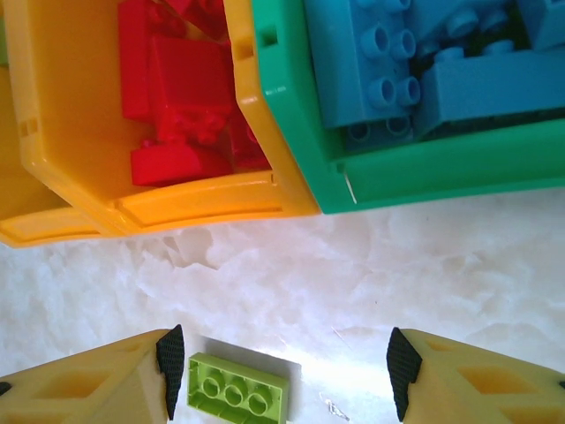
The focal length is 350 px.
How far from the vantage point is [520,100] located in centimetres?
10.8

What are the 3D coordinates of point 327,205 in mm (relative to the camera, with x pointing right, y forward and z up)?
(18, 144, 4)

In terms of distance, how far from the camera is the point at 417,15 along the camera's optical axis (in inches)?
4.67

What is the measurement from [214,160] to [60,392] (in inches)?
5.21

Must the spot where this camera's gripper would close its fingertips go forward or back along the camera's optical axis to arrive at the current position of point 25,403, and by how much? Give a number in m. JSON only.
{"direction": "back", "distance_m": 0.035}

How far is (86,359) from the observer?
0.238 ft

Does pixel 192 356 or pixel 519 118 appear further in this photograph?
pixel 192 356

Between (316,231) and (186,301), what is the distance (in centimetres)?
10.3

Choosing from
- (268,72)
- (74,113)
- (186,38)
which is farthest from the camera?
(186,38)

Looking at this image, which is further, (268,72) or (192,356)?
(192,356)

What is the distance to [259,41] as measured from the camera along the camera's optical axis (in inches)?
4.19

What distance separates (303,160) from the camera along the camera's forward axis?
0.414 feet

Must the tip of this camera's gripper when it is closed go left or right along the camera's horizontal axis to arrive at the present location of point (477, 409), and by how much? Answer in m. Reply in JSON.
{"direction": "right", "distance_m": 0.031}

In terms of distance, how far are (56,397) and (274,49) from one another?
101mm

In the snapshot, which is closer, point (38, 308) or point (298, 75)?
point (298, 75)

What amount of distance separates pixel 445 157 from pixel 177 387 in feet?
0.36

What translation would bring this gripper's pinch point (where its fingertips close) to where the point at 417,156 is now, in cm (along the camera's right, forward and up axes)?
(4.7, 2.8, 5.6)

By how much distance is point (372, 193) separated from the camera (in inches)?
5.37

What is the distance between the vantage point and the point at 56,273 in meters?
0.28

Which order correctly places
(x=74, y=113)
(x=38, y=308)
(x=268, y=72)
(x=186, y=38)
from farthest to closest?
(x=38, y=308) > (x=186, y=38) > (x=74, y=113) > (x=268, y=72)

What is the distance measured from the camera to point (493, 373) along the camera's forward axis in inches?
2.77

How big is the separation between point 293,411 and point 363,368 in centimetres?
5.2

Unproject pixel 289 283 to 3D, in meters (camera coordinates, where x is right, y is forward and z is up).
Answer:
(0.004, 0.196, -0.038)

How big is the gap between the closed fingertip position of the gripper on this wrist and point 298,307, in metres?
0.10

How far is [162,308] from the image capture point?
0.24 m

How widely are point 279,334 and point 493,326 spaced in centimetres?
10.8

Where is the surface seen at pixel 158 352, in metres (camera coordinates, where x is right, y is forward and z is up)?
(-0.029, 0.081, -0.032)
